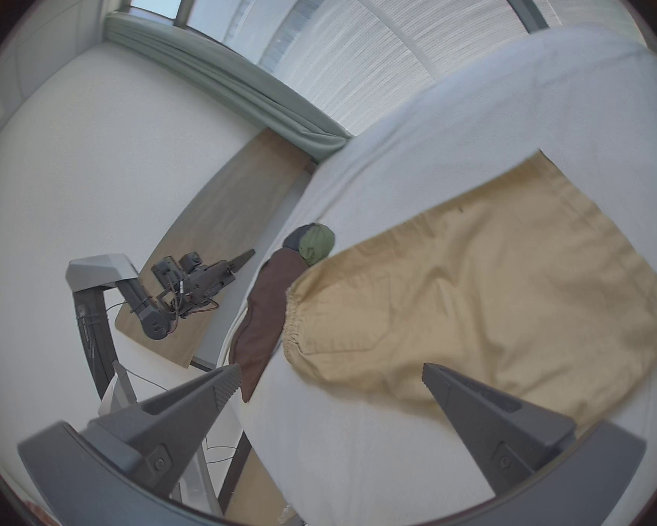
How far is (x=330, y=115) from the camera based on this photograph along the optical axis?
109.3 centimetres

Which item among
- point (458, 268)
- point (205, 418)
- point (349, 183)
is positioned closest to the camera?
point (205, 418)

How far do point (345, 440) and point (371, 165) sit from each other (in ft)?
2.244

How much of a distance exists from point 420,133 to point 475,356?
0.567 metres

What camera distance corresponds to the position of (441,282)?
208 mm

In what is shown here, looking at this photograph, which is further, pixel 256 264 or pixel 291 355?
pixel 256 264

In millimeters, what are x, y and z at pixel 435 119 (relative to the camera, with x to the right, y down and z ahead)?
(303, -412, 445)

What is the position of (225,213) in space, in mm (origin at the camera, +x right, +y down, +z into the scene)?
(-539, -260, 947)

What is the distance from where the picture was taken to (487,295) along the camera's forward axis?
0.531 ft

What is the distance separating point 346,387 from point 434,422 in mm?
124

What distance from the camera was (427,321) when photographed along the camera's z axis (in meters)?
0.196

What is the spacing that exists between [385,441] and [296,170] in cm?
139.4

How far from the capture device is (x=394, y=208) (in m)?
0.371

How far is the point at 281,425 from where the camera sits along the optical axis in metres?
0.272

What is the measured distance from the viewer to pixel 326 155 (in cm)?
123.1

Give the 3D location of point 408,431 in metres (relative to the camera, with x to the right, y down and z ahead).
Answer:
(0.078, 0.162, 0.145)

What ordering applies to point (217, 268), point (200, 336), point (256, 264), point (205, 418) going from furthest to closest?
point (256, 264)
point (200, 336)
point (217, 268)
point (205, 418)

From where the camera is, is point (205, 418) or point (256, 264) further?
point (256, 264)

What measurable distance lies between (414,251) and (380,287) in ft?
0.225

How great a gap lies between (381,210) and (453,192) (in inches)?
6.29

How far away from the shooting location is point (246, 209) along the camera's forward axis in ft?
3.331

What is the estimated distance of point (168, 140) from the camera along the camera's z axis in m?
0.837

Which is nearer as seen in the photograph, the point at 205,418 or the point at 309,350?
the point at 205,418
